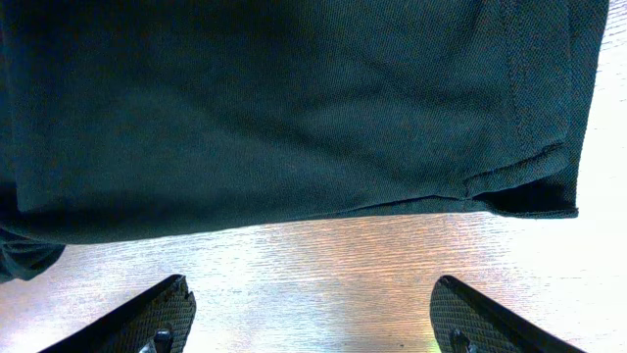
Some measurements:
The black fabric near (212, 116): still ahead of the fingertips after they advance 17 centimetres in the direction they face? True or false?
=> false
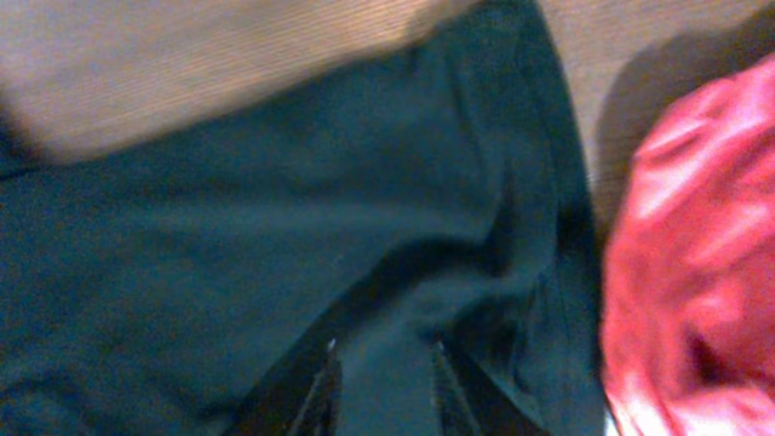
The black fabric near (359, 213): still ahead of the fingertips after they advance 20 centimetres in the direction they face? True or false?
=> false
